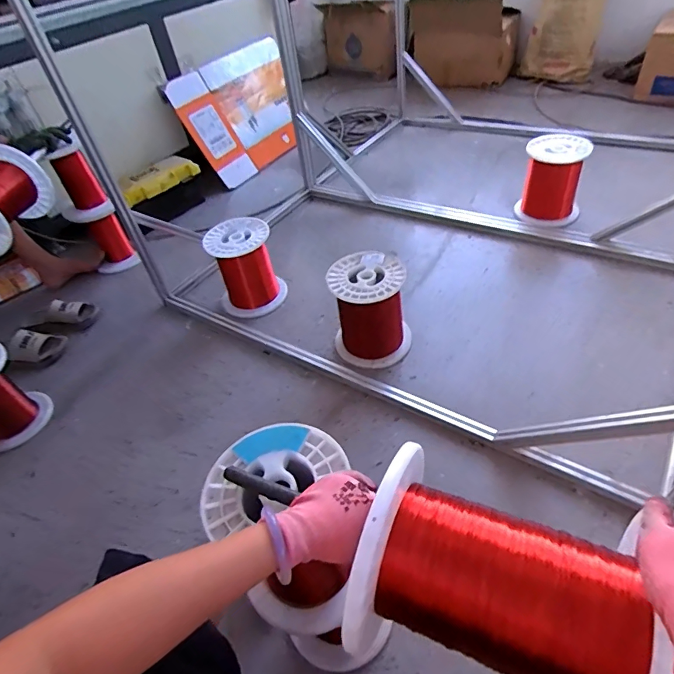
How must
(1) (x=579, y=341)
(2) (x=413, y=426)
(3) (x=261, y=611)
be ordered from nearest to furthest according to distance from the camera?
(3) (x=261, y=611) < (2) (x=413, y=426) < (1) (x=579, y=341)

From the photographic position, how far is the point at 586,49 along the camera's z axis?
89.08 inches

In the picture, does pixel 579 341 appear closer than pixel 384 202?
Yes

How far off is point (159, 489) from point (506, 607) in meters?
0.861

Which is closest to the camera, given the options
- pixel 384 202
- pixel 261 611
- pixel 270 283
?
pixel 261 611

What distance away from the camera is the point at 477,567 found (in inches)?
14.75

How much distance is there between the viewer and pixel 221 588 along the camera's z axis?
1.231ft

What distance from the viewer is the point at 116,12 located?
1.731 meters

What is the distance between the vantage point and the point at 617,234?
1398 mm

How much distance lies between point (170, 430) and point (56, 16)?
151.1 cm

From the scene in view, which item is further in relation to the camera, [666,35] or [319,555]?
[666,35]

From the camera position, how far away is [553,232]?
1526 mm

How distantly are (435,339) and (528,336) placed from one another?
0.250 meters

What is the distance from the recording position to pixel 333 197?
1.822 m

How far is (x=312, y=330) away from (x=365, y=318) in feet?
0.766

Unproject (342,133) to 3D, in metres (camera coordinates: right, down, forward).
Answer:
(0.029, -1.049, 2.341)

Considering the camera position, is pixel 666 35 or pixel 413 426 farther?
pixel 666 35

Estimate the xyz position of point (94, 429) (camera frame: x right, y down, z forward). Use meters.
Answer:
(-0.624, 0.238, 1.169)

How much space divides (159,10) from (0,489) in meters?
1.798

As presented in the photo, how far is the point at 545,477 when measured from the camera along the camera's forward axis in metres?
0.920

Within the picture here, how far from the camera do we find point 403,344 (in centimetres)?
123.2

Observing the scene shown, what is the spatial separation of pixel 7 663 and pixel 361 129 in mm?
2456

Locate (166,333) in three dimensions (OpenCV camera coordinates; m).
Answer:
(-0.506, -0.010, 1.345)
